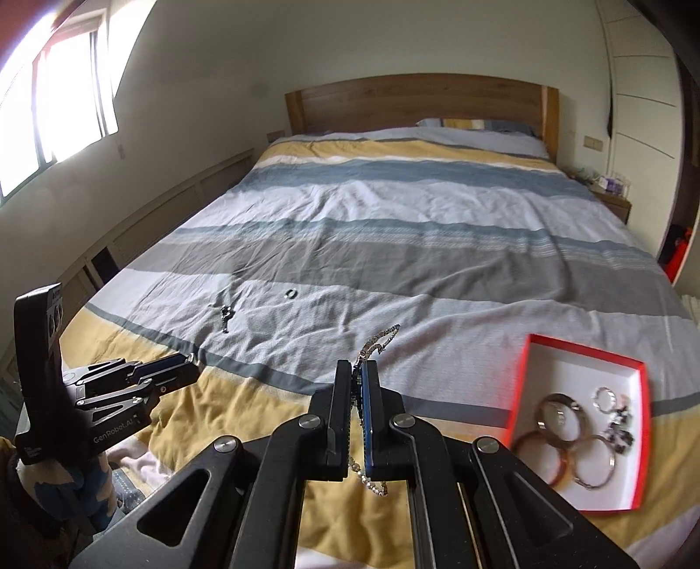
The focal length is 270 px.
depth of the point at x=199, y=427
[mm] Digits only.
278
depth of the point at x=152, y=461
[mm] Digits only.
240
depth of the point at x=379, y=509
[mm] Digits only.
201
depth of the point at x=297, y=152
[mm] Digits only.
1321
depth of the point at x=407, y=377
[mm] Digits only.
317
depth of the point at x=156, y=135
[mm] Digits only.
1066
